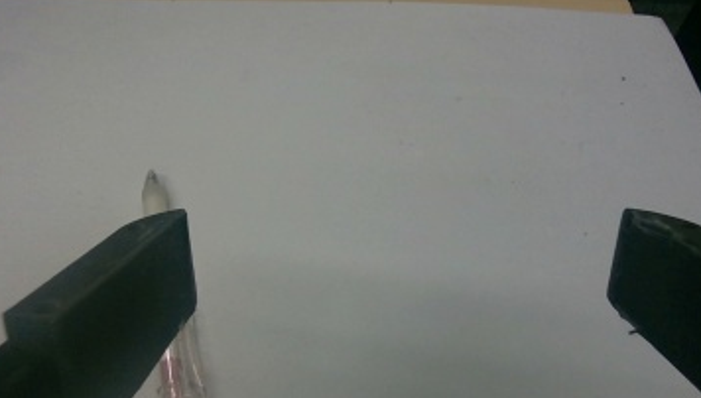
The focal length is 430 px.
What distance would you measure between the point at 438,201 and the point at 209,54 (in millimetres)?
223

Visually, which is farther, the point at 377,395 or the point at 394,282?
the point at 394,282

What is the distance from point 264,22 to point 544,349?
12.58 inches

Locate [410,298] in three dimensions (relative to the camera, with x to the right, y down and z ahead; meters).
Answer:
(0.026, 0.042, 0.182)

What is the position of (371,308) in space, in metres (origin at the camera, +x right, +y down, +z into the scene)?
(0.009, 0.046, 0.180)

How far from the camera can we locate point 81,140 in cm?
27.3

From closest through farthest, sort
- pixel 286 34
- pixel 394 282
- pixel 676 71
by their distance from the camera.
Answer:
pixel 394 282 → pixel 676 71 → pixel 286 34

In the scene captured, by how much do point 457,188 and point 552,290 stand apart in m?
0.068

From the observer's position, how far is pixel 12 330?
0.179ft

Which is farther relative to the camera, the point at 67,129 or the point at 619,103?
the point at 67,129

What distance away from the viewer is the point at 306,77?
29.8 centimetres

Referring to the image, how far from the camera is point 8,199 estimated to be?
9.56 inches

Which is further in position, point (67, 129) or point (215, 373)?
point (67, 129)

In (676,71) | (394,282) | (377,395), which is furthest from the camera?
(676,71)

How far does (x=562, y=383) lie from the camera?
154 mm

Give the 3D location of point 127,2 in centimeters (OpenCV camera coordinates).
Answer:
(-21.5, -18.9, 41.4)

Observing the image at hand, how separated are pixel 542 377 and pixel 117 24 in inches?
16.59

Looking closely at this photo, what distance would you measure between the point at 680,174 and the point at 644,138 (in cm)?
2.8

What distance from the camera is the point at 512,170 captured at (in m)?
0.225

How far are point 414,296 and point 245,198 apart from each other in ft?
0.339

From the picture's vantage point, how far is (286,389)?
6.37 inches

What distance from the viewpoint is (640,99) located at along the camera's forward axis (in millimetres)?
255

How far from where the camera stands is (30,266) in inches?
8.28
